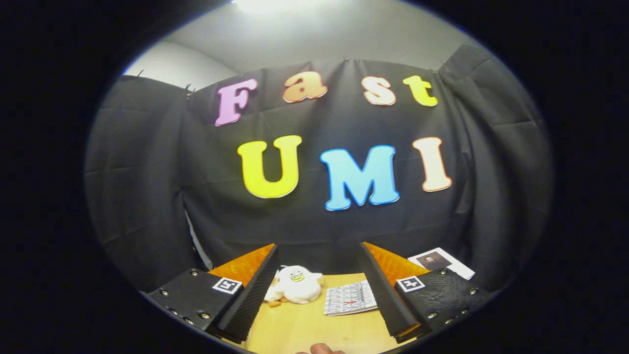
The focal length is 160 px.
the white plush duck at pixel (296, 284) range from camera: 0.441 m
distance between the printed sheet at pixel (350, 298) and the spot at (191, 129): 1.409 m
sensor-to-printed sheet at pixel (350, 298) distance: 0.407 m
the spot at (282, 274) depth estimate: 0.469 m
